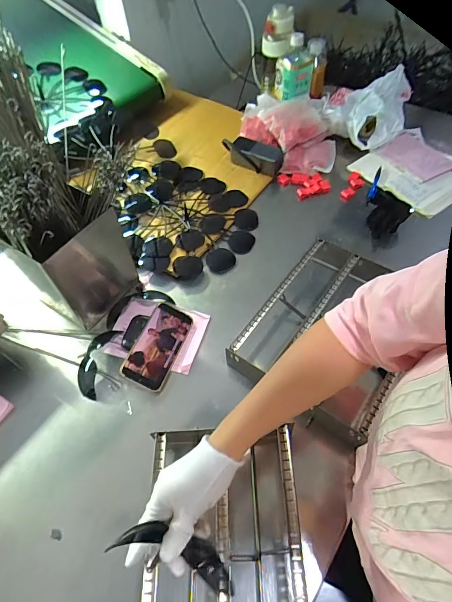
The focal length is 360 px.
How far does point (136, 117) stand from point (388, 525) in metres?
1.08

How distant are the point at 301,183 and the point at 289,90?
280 mm

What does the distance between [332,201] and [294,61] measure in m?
0.40

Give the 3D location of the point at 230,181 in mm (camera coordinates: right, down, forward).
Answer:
(11, -308, 926)

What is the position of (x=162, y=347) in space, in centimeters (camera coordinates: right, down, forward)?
(-11.4, 8.4, 64.5)

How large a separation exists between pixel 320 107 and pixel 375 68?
0.75 meters

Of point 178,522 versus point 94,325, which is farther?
point 94,325

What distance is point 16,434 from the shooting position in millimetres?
583

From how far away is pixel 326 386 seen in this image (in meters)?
0.43

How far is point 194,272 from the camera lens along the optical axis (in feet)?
2.51

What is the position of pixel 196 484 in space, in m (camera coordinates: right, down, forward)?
(-0.031, 0.190, 0.375)

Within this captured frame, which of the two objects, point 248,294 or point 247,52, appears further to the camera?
point 247,52

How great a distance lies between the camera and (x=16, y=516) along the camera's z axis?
512 mm

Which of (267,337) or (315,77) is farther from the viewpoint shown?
(315,77)

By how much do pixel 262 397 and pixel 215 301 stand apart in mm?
334

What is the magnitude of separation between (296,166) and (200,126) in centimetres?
31.5

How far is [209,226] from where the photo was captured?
82.3cm

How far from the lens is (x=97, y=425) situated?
0.59 metres

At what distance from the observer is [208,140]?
3.328 feet

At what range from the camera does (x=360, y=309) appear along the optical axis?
0.42 metres

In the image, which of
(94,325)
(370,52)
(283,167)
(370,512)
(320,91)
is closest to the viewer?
(370,512)

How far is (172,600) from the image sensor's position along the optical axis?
1.652ft

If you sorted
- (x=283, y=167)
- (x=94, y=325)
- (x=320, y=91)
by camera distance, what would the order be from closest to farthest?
(x=94, y=325) → (x=283, y=167) → (x=320, y=91)
